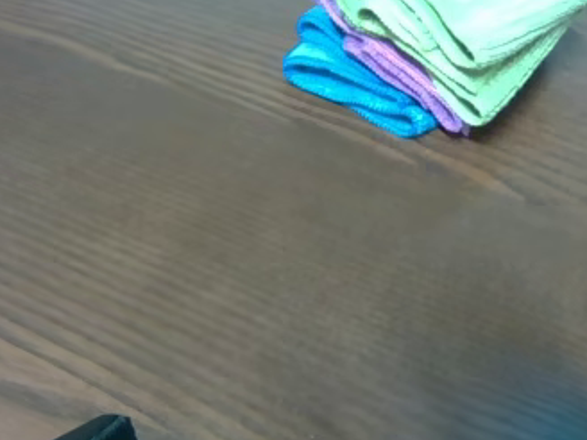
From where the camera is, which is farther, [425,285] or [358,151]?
[358,151]

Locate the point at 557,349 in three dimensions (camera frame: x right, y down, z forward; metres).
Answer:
(0.113, 0.056, 0.234)

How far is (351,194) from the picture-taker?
300 millimetres

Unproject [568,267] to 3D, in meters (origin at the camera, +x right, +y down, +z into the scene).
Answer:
(0.133, 0.023, 0.263)

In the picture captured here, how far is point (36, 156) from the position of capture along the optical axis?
325 mm

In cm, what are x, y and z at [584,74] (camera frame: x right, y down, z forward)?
(19.8, -10.1, 37.2)

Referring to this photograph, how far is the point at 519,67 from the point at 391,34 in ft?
0.243

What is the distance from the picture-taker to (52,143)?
332mm

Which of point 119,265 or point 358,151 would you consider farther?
point 358,151

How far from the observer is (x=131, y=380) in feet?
0.777

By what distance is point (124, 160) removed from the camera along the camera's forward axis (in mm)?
322

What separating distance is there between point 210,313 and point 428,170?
0.455ft

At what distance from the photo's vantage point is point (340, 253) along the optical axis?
274mm

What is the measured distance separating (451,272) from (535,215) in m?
0.062

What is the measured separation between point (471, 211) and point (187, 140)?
15.7 cm

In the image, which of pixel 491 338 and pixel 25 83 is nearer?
pixel 491 338

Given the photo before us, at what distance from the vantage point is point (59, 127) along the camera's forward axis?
1.118 feet

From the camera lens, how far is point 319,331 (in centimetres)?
24.6

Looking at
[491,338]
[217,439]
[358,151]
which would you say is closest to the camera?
[217,439]

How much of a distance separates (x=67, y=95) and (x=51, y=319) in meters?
0.153

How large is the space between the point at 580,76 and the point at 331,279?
243 millimetres

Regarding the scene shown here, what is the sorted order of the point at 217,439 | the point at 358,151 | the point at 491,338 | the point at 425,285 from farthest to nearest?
the point at 358,151
the point at 425,285
the point at 491,338
the point at 217,439

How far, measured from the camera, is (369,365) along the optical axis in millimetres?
234
